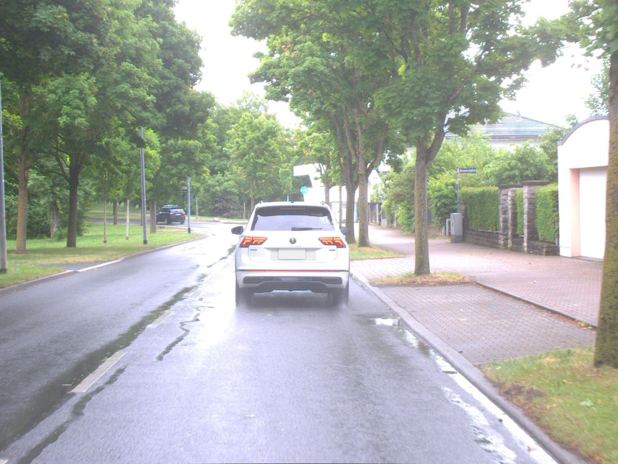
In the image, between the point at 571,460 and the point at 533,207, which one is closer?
the point at 571,460

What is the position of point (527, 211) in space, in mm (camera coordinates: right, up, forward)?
(6855, 646, 41653)

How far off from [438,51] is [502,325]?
10.8 meters

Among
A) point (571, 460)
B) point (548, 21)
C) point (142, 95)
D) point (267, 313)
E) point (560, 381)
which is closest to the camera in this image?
point (571, 460)

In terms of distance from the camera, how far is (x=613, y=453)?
26.0 feet

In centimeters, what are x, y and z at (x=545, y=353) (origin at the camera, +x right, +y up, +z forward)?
(242, -124, 1356)

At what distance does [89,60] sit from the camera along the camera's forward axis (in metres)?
23.1

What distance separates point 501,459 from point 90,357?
6400mm

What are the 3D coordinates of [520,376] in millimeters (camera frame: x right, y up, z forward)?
(1835, -1238, 11504)

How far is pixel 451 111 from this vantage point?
2563 cm

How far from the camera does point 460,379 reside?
12.2 m

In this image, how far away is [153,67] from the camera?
42496 millimetres

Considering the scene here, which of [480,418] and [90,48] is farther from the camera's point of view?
[90,48]

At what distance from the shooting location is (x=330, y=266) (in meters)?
19.8

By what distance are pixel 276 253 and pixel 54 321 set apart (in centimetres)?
376

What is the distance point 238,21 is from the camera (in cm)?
2713

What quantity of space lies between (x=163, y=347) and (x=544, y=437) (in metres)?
6.57

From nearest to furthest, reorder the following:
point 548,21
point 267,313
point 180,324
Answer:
point 180,324 < point 267,313 < point 548,21

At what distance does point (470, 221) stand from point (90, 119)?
63.9 feet

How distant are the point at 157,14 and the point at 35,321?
33.2 m

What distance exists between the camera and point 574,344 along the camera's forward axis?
14331 millimetres

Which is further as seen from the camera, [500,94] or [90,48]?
[500,94]

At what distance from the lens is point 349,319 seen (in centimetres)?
1824
